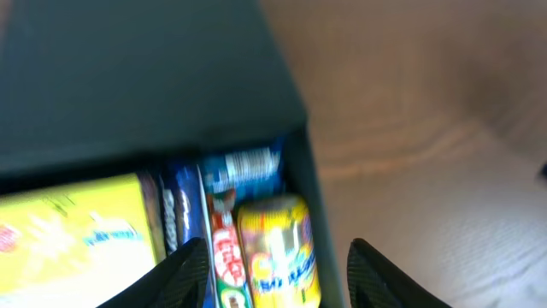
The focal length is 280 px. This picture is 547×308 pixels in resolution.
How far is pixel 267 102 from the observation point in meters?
0.213

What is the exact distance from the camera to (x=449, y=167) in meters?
0.330

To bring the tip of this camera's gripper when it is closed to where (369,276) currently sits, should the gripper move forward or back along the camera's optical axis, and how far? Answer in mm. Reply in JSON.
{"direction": "back", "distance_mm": 20}

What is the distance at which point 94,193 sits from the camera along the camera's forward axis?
0.151m

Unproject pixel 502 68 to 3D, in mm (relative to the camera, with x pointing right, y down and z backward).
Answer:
(305, -115, -369)

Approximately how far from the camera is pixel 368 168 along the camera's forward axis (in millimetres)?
300

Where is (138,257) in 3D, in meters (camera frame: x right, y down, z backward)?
(-0.077, 0.058, -0.154)

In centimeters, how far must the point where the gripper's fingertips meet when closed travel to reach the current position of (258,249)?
11.2

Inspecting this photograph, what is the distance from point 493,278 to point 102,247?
0.417 m

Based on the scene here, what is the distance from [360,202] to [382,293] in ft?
0.773

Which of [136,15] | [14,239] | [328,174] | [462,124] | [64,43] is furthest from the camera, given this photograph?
[462,124]

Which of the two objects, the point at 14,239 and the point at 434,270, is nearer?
the point at 14,239

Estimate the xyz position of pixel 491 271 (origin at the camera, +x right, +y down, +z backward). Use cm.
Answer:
(26.2, 14.3, -33.5)

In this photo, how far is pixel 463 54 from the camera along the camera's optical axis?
0.352m

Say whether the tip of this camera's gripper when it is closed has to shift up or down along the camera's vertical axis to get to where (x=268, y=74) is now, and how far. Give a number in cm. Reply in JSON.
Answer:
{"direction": "up", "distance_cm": 9.6}

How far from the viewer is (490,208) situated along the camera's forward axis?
0.343 m

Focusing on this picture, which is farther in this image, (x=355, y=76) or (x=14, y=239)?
(x=355, y=76)

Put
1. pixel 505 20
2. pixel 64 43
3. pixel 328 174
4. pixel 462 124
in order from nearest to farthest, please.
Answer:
1. pixel 64 43
2. pixel 328 174
3. pixel 462 124
4. pixel 505 20

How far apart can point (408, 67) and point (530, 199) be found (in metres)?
0.245

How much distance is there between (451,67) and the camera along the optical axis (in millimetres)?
344

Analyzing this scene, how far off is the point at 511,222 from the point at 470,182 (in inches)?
3.23

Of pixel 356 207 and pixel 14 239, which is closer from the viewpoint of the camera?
pixel 14 239

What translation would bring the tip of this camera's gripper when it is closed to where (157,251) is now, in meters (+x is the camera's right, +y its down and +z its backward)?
(-0.069, 0.024, -0.068)

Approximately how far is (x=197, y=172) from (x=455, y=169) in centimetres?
30.5

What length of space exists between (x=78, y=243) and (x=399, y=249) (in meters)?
0.292

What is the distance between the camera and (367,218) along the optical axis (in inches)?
11.57

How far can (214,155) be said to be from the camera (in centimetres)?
20.7
